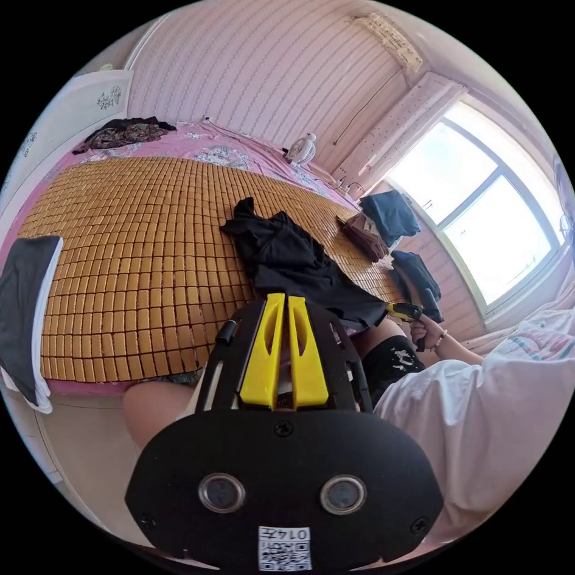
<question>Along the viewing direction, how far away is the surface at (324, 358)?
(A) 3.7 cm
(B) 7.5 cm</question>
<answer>(B) 7.5 cm</answer>
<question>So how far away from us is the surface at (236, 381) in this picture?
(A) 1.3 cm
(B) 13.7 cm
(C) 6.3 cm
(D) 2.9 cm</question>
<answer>(C) 6.3 cm</answer>
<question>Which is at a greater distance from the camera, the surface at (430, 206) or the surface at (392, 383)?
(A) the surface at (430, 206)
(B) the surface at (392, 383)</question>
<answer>(A) the surface at (430, 206)</answer>
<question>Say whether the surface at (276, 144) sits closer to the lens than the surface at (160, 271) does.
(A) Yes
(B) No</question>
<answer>(B) No</answer>
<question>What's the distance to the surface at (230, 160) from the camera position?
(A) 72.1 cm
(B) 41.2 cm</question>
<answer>(A) 72.1 cm</answer>
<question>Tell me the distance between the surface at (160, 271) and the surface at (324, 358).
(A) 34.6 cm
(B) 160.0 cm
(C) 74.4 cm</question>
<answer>(A) 34.6 cm</answer>
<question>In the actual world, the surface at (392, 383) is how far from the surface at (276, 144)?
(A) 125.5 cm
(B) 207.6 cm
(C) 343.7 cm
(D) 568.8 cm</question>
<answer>(B) 207.6 cm</answer>
